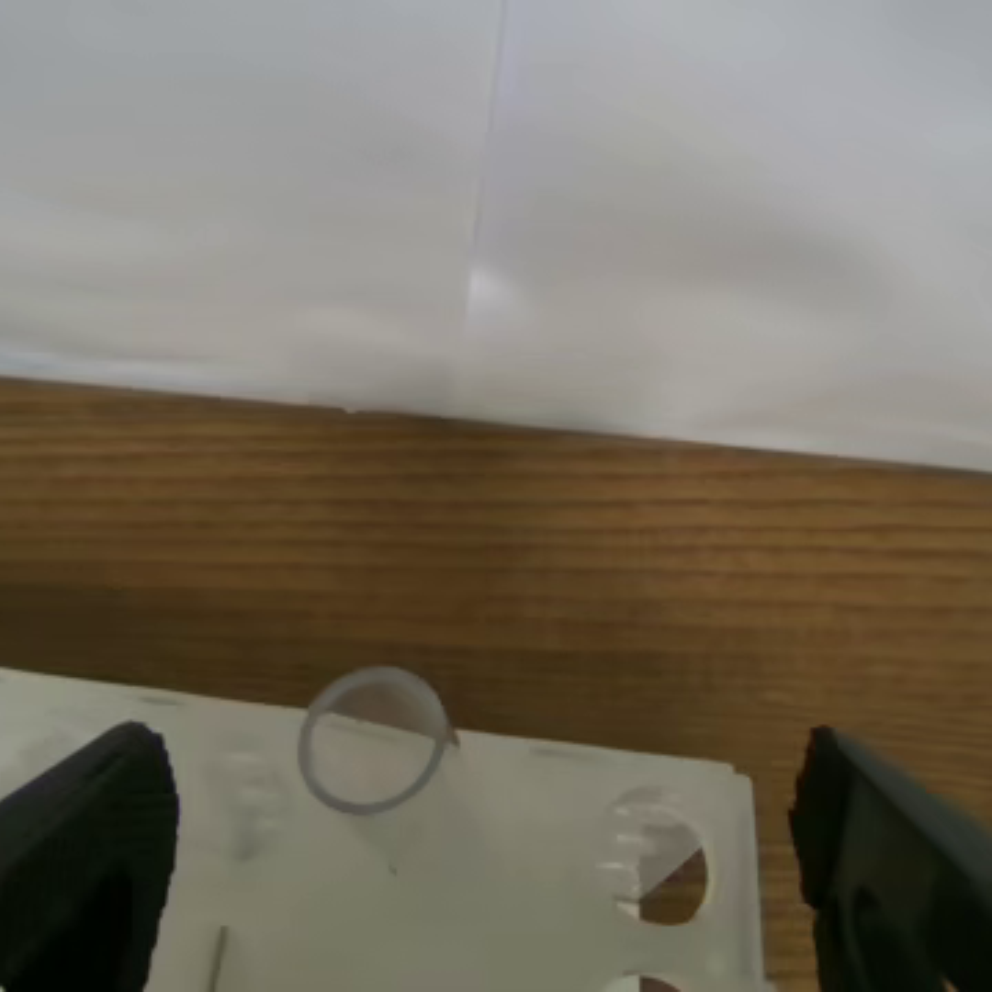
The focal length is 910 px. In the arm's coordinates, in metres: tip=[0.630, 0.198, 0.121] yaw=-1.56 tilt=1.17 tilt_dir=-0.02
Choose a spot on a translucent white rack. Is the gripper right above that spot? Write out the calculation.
Translucent white rack: pixel (469, 899)
Going straight down, the gripper lands at: (462, 879)
Gap right in the picture ≈ 0.001 m
Gap up in the picture ≈ -0.002 m
Picture right, in the arm's axes = (cos(yaw), sin(yaw)) = (cos(-1.56), sin(-1.56)) = (0.011, -1.000)
Picture up, in the arm's axes = (-sin(yaw), cos(yaw)) = (1.000, 0.011)
Move = gap right × picture right + gap up × picture up = 0.001 × (0.011, -1.000) + (-0.002) × (1.000, 0.011) = (-0.002, -0.001) m
Goal = tip + move = (0.630, 0.198) + (-0.002, -0.001) = (0.628, 0.197) m
Length of the move = √((-0.002)² + (-0.001)²) = 0.002 m
Lined up (within 0.02 m)? 0.002 < 0.02, so yes
